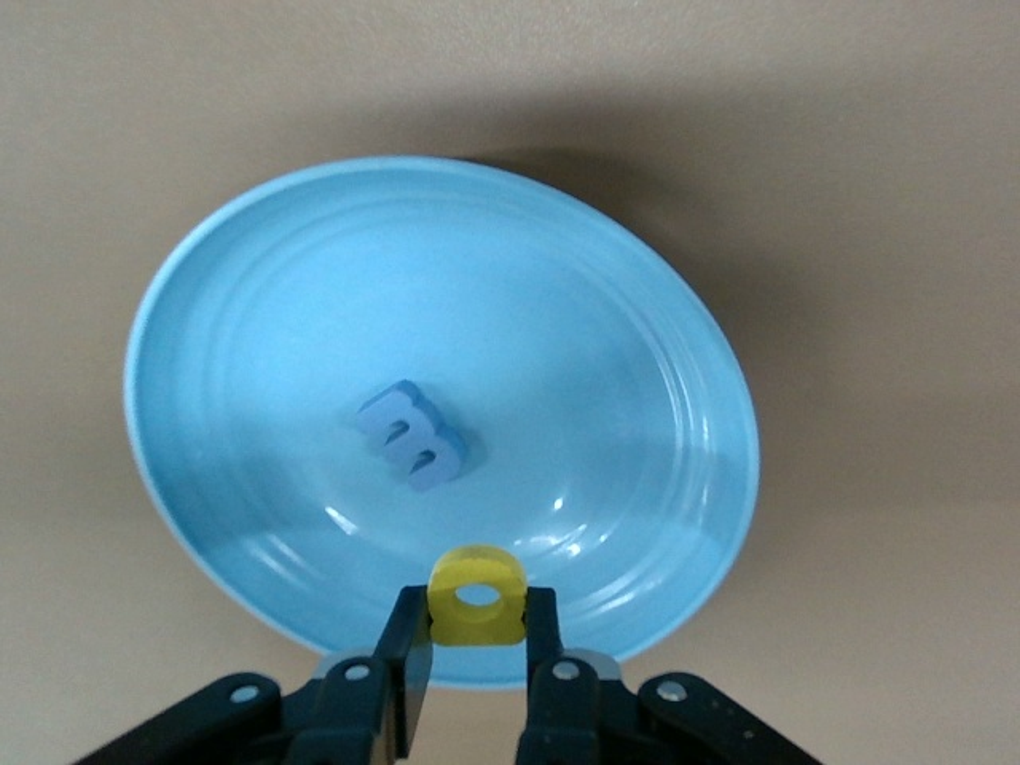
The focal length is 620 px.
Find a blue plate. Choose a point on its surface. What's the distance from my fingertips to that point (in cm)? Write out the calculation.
Where the fingertips would meet: pixel (476, 623), depth ~ 16.4 cm
Blue plate: pixel (638, 365), depth ~ 18.7 cm
Ahead = object depth - fingertip depth = 18.7 - 16.4 = 2.3 cm
Right of the fingertips ~ 4.8 cm
Down from the fingertips ~ -6.9 cm
Distance = sqrt(ahead**2 + right**2 + down**2) = sqrt(2.3**2 + 4.8**2 + (-6.9)**2) = 8.7 cm
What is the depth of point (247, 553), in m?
0.23
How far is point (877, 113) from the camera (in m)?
0.16
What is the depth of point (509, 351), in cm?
19.1
